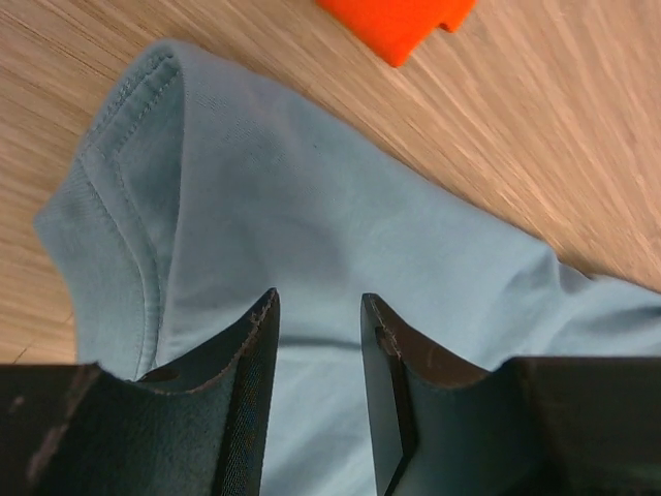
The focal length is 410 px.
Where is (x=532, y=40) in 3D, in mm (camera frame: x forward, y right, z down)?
(163, 82, -85)

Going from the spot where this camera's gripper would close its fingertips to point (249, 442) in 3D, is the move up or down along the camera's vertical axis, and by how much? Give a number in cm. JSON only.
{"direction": "down", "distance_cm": 2.2}

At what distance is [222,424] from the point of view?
2.48 inches

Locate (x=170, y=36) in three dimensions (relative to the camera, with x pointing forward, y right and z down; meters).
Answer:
(0.112, -0.045, -0.059)

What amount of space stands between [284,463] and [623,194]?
253 mm

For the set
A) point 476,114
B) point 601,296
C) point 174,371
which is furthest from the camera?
point 601,296

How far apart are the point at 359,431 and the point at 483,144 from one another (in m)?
0.17

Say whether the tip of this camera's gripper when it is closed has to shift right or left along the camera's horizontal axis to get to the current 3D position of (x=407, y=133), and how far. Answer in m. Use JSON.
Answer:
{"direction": "right", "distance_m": 0.033}

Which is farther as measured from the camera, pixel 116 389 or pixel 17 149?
pixel 17 149

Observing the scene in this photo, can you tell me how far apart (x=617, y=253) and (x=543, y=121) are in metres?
0.14

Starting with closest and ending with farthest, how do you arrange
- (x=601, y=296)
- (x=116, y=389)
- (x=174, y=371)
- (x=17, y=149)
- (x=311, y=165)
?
(x=116, y=389) → (x=174, y=371) → (x=17, y=149) → (x=311, y=165) → (x=601, y=296)

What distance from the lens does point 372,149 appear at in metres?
0.15

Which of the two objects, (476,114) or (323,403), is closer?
(476,114)

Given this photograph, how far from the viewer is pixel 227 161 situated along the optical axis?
0.13m

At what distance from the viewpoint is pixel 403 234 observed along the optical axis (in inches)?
7.08

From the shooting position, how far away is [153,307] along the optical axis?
14.3cm

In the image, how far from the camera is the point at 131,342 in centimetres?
14.6

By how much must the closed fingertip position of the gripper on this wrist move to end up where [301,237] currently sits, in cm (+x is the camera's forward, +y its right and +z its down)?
(1.1, -0.9, -2.3)

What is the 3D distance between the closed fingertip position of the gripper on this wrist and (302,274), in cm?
2.2

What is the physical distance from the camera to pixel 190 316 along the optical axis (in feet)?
0.50

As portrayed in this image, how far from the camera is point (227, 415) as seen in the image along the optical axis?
66 millimetres

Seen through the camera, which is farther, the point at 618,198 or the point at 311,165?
the point at 618,198

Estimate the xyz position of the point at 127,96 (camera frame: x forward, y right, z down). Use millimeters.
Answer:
(113, -57, -43)

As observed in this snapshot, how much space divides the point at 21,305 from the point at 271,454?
5.62 inches

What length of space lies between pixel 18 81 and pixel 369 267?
135 millimetres

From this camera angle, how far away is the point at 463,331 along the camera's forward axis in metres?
0.23

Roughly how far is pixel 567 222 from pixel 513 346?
0.08 metres
